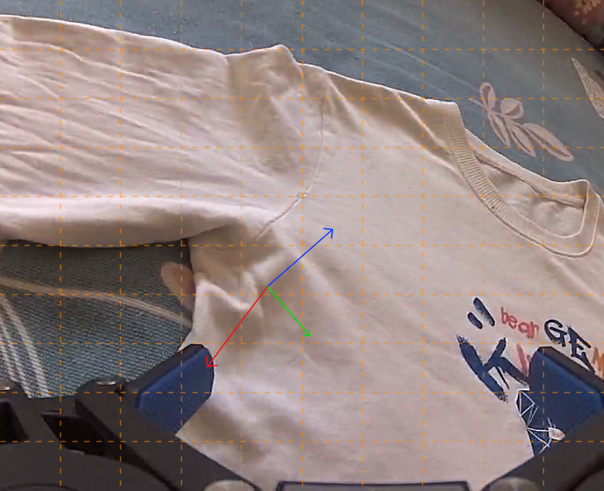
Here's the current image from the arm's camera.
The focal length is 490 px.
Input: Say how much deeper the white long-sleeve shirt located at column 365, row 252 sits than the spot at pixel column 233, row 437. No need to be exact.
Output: 7 cm
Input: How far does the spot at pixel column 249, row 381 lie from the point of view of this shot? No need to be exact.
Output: 18 cm
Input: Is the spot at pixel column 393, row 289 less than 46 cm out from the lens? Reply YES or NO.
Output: YES
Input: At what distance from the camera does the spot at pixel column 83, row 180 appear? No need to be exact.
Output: 19 cm
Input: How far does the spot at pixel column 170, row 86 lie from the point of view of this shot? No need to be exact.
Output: 24 cm
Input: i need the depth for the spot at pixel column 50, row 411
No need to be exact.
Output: 9 cm
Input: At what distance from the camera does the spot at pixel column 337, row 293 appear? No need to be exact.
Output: 22 cm
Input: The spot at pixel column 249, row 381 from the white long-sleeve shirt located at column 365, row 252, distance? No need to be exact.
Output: 9 cm
